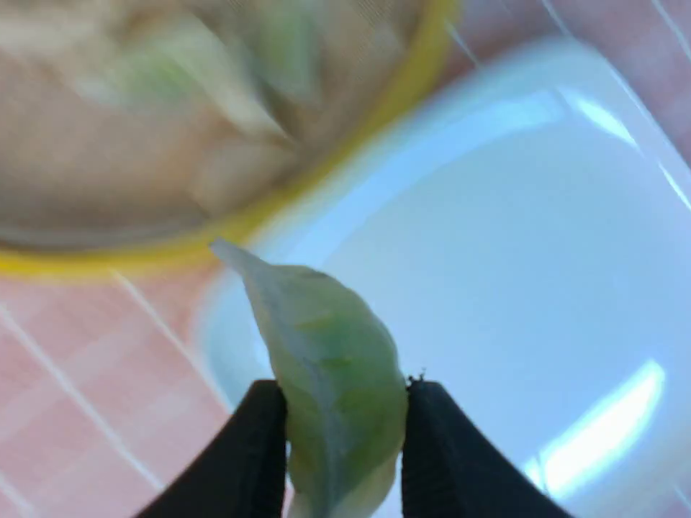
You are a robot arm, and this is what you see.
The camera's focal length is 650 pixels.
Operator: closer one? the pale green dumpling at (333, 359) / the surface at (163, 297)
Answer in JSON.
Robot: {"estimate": "pale green dumpling at (333, 359)"}
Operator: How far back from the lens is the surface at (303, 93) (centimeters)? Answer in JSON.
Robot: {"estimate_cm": 25.9}
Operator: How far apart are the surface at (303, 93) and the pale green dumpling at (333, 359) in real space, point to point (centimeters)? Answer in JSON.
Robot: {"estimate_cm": 17.4}
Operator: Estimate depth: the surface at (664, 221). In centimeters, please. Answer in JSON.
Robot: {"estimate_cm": 32.7}
